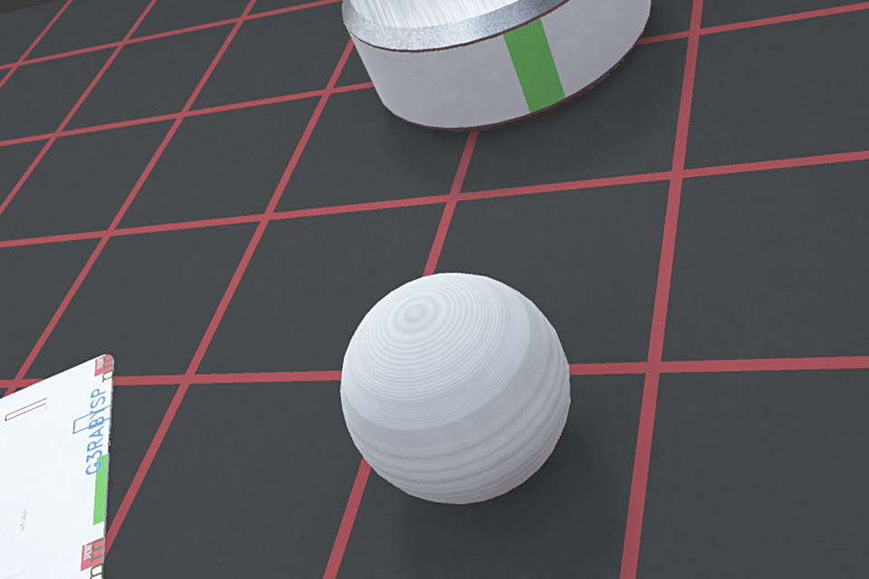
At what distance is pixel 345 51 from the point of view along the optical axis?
1.103ft

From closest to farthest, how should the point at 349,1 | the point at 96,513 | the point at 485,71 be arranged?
1. the point at 96,513
2. the point at 485,71
3. the point at 349,1

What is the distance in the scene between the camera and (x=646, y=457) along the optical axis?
188 millimetres

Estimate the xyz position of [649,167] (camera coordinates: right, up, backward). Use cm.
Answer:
(5.2, 3.0, -24.3)

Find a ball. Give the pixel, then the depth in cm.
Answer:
(455,388), 16.6 cm

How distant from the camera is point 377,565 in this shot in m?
0.192

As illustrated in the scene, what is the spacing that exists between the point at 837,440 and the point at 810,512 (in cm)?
1.5

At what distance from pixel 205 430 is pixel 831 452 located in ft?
0.449

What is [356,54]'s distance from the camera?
0.332 meters

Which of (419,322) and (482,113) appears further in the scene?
(482,113)

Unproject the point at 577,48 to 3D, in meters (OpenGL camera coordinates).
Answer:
(0.037, 0.063, -0.258)

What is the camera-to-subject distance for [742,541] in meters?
0.170

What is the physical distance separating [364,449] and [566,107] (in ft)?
0.430

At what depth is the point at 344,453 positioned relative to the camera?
0.703 ft

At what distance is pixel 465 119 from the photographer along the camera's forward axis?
27.0cm

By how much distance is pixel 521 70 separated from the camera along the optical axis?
0.257 metres

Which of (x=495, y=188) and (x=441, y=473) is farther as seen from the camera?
(x=495, y=188)

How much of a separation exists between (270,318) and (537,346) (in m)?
0.100
